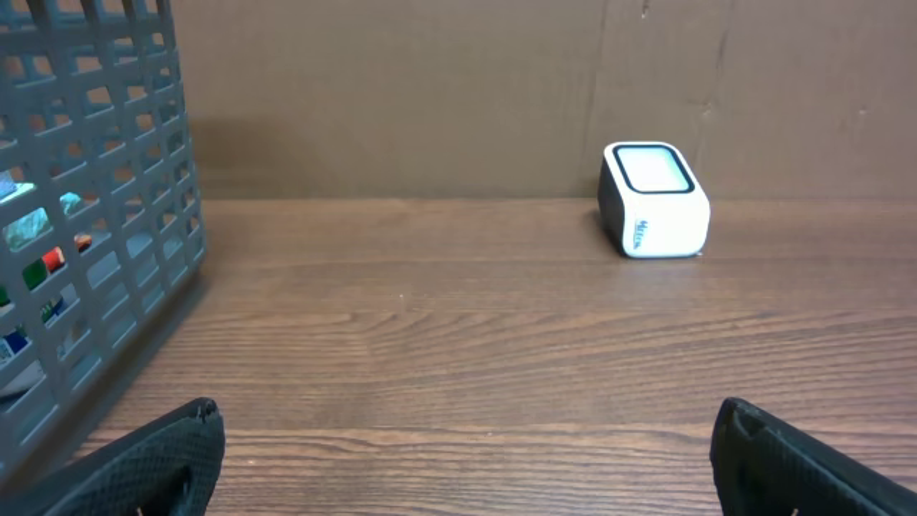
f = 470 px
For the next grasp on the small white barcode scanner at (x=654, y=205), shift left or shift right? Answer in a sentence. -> The side of the gripper that the small white barcode scanner at (x=654, y=205) is on is the right.
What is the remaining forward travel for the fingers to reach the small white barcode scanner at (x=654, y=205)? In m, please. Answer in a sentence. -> Along the tool axis, the small white barcode scanner at (x=654, y=205) sits beyond the tool tip by 0.367 meters.
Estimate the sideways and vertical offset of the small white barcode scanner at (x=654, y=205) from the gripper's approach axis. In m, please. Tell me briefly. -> You'd move 0.192 meters to the right and 0.083 meters down.
